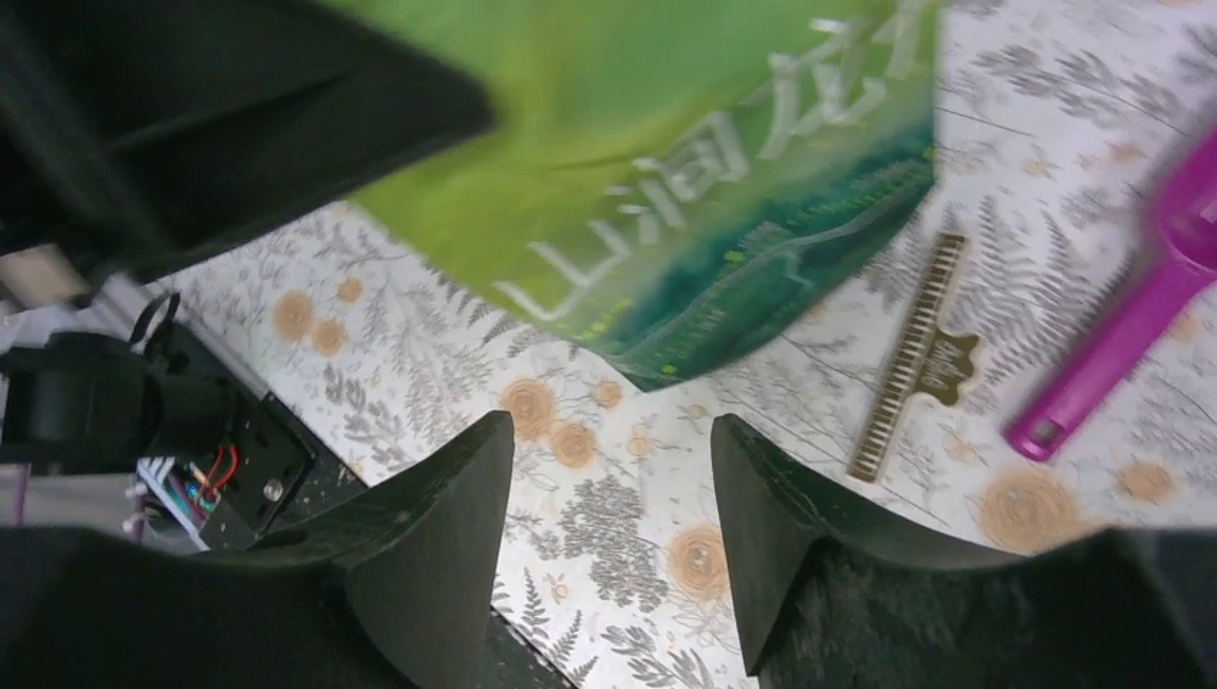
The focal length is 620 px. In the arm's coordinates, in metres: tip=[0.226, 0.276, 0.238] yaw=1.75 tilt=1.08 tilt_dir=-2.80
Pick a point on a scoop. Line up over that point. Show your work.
Scoop: at (1180, 243)
Going straight down, the gripper lands at: (734, 449)
Offset right in the image ≈ 0.211 m
Offset up in the image ≈ 0.089 m
Image right, in the arm's axes = (cos(yaw), sin(yaw)) = (cos(1.75), sin(1.75)) = (-0.178, 0.984)
Image up, in the arm's axes = (-sin(yaw), cos(yaw)) = (-0.984, -0.178)
Move = offset right × image right + offset up × image up = 0.211 × (-0.178, 0.984) + 0.089 × (-0.984, -0.178) = (-0.125, 0.192) m
Goal = tip + move = (0.226, 0.276) + (-0.125, 0.192) = (0.101, 0.468) m
Distance to move = √((-0.125)² + 0.192²) = 0.229 m
Lined up to begin with (within 0.02 m)? 0.229 ≥ 0.02, so no
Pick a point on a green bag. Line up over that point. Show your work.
Green bag: at (699, 171)
Going straight down, the gripper lands at: (734, 449)
Offset right in the image ≈ 0.017 m, after correcting for the viewing angle (in raw pixels, the point is left of the landing spot)
Offset up in the image ≈ 0.082 m
Image right, in the arm's axes = (cos(yaw), sin(yaw)) = (cos(1.75), sin(1.75)) = (-0.178, 0.984)
Image up, in the arm's axes = (-sin(yaw), cos(yaw)) = (-0.984, -0.178)
Move = offset right × image right + offset up × image up = 0.017 × (-0.178, 0.984) + 0.082 × (-0.984, -0.178) = (-0.084, 0.002) m
Goal = tip + move = (0.226, 0.276) + (-0.084, 0.002) = (0.142, 0.278) m
Distance to move = √((-0.084)² + 0.002²) = 0.084 m
Lined up to begin with (within 0.02 m)? 0.084 ≥ 0.02, so no
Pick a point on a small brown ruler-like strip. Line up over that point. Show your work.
Small brown ruler-like strip: at (906, 379)
Going straight down, the gripper lands at: (734, 449)
Offset right in the image ≈ 0.095 m
Offset up in the image ≈ 0.036 m
Image right, in the arm's axes = (cos(yaw), sin(yaw)) = (cos(1.75), sin(1.75)) = (-0.178, 0.984)
Image up, in the arm's axes = (-sin(yaw), cos(yaw)) = (-0.984, -0.178)
Move = offset right × image right + offset up × image up = 0.095 × (-0.178, 0.984) + 0.036 × (-0.984, -0.178) = (-0.052, 0.087) m
Goal = tip + move = (0.226, 0.276) + (-0.052, 0.087) = (0.174, 0.363) m
Distance to move = √((-0.052)² + 0.087²) = 0.101 m
Lined up to begin with (within 0.02 m)? 0.101 ≥ 0.02, so no
